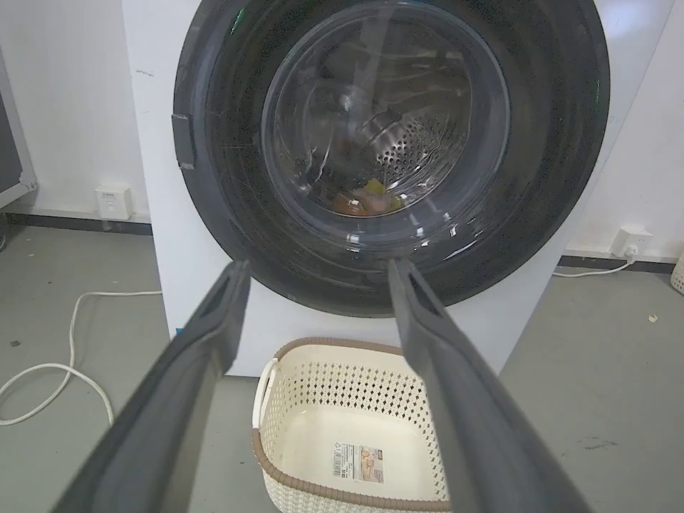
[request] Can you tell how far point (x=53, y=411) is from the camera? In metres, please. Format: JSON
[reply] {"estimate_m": 0.579}
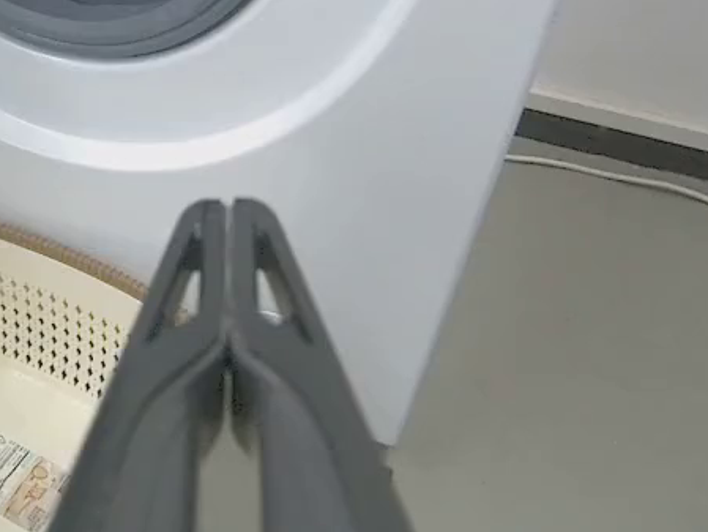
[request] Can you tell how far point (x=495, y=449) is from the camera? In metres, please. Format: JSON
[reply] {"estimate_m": 0.725}
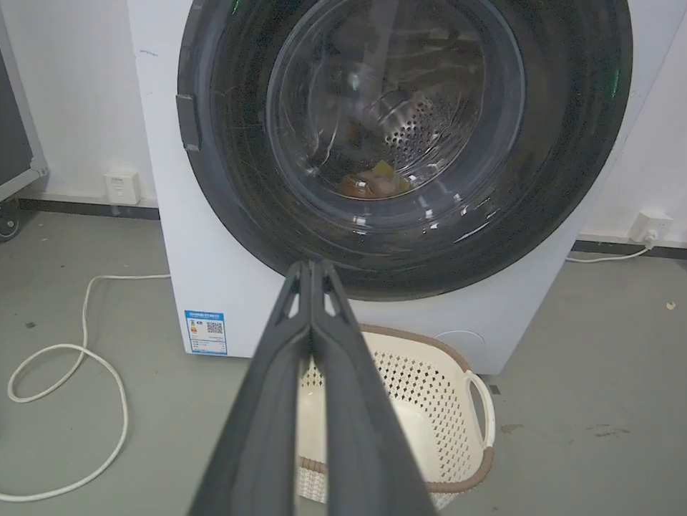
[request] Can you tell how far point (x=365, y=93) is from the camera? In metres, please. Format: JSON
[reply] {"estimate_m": 0.446}
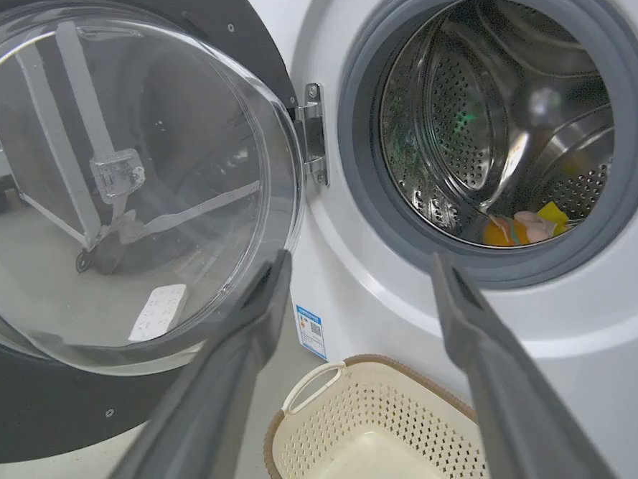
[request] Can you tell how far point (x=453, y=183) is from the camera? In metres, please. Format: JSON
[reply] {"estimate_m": 0.768}
